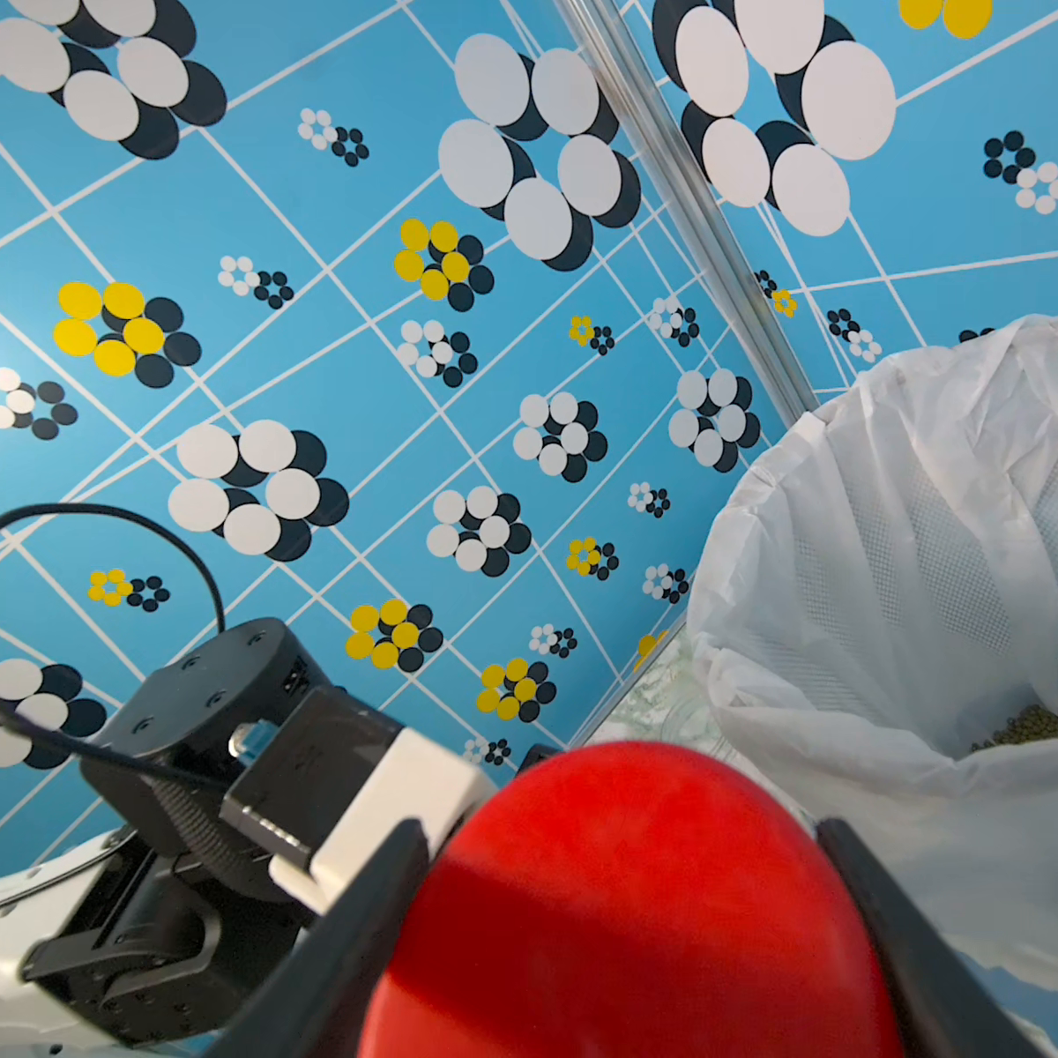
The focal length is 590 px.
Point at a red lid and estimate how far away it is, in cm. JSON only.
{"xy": [632, 916], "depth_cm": 7.5}
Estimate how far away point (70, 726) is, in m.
0.523
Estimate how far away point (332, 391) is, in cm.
57.2
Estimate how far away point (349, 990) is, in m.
0.067
